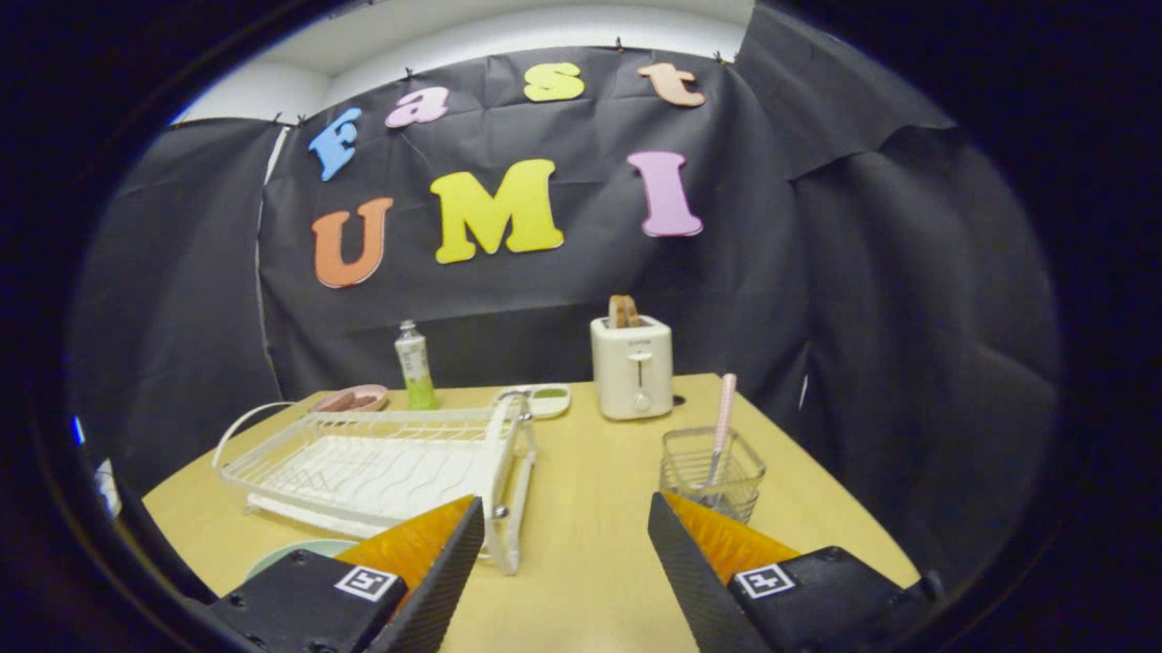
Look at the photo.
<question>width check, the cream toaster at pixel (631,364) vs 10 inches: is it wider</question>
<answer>no</answer>
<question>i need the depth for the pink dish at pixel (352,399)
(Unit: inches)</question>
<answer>28.5 inches</answer>
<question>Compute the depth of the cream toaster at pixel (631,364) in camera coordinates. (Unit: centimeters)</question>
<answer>54.3 centimeters</answer>
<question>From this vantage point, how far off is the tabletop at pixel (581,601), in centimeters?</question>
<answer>20.2 centimeters</answer>
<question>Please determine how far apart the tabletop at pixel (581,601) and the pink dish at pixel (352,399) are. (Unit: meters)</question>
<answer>0.779 meters</answer>
